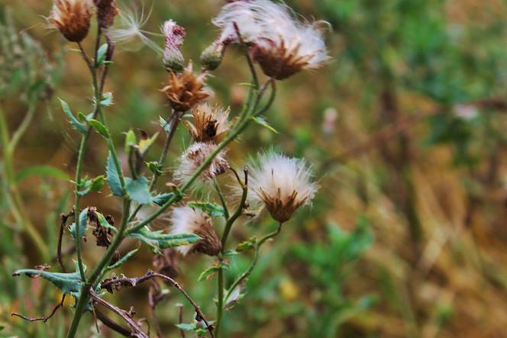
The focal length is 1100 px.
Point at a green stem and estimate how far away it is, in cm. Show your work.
Pixel: (253, 261)
Opposite edges: (225, 300), (280, 223)
Span in the image = sqrt((280 - 225)**2 + (300 - 223)**2) = 95 px
True span ~ 3.2 cm
Depth = focal length * true span / span in the image = 1100 * 3.2 / 95 = 37.1 cm
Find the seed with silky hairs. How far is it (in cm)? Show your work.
Pixel: (280, 185)
Opposite edges: (250, 164), (306, 204)
Span in the image = sqrt((306 - 250)**2 + (204 - 164)**2) = 69 px
True span ~ 2.3 cm
Depth = focal length * true span / span in the image = 1100 * 2.3 / 69 = 36.7 cm
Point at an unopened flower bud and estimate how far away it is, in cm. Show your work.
Pixel: (173, 46)
Opposite edges: (172, 20), (175, 71)
Span in the image = sqrt((175 - 172)**2 + (71 - 20)**2) = 51 px
True span ~ 1.6 cm
Depth = focal length * true span / span in the image = 1100 * 1.6 / 51 = 34.5 cm
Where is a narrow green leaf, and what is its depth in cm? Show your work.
Pixel: (163, 239)
Opposite edges: (127, 235), (200, 239)
Span in the image = sqrt((200 - 127)**2 + (239 - 235)**2) = 73 px
True span ~ 2.3 cm
Depth = focal length * true span / span in the image = 1100 * 2.3 / 73 = 34.7 cm
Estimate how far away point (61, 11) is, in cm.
33.5
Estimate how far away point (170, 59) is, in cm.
34.2
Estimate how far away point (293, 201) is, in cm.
36.4
